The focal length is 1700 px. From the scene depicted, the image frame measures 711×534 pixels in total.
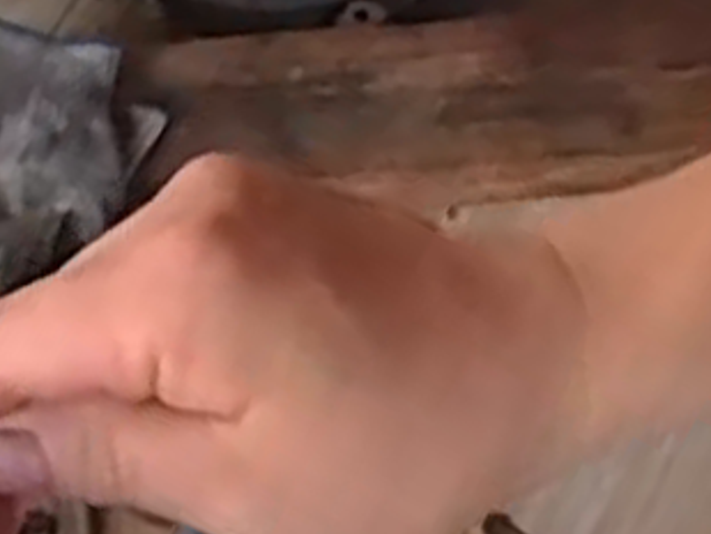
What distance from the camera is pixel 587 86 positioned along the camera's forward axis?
0.88 m

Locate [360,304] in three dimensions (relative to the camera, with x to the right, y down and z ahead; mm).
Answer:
(1, 7, 313)

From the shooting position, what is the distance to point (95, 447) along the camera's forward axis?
0.33 meters

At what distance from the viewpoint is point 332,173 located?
860mm

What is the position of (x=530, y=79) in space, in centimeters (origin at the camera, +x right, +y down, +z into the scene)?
(8.9, -9.6, 87.2)

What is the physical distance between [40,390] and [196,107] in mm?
550

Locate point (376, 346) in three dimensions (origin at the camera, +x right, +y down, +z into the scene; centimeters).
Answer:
(0.4, 1.4, 31.0)

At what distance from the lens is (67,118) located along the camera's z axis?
831mm

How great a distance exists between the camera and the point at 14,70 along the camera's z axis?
848mm

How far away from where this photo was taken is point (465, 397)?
1.031 ft

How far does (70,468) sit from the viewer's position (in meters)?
0.33

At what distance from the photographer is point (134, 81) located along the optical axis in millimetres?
872

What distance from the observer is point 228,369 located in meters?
0.31
